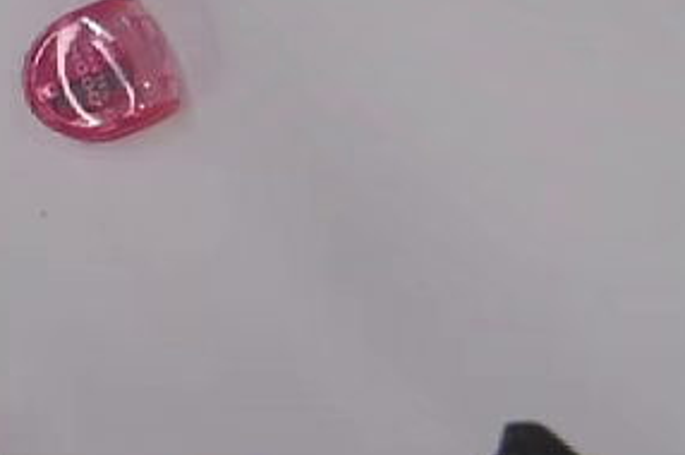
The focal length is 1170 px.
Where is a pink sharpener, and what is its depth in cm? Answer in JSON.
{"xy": [106, 68], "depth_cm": 32.4}
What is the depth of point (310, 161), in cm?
33.6
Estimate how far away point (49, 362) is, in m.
0.34
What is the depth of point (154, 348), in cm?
33.8
